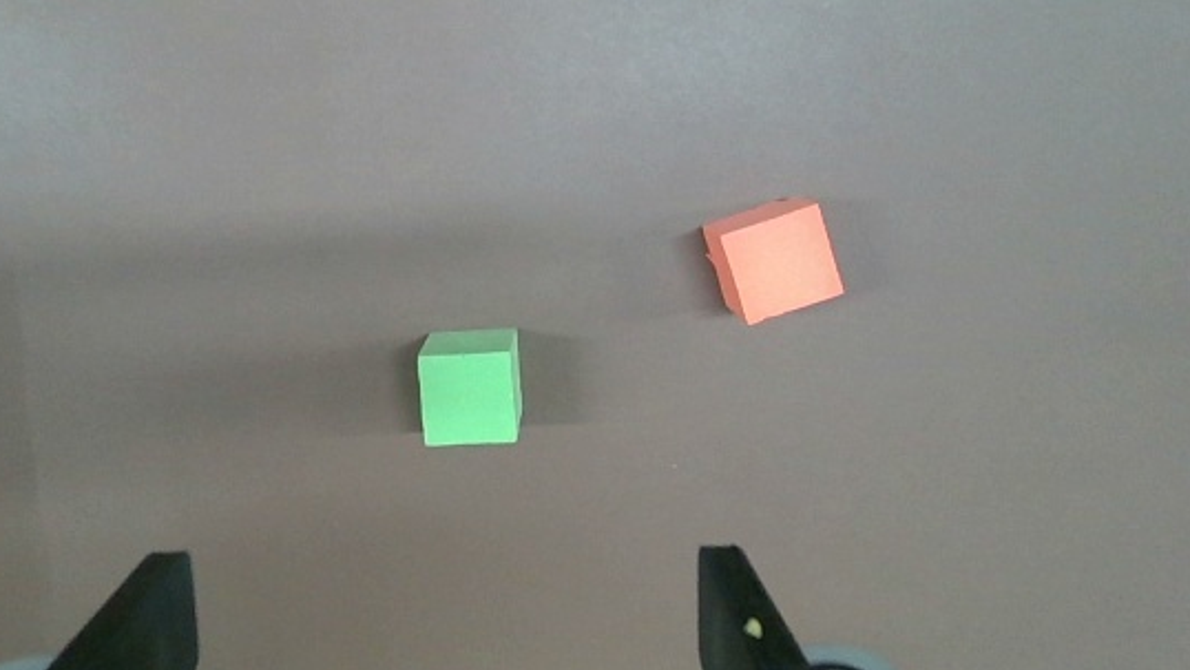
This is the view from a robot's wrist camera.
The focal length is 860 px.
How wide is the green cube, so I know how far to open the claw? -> approximately 6.1 centimetres
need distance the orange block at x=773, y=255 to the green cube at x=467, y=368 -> approximately 19.8 centimetres
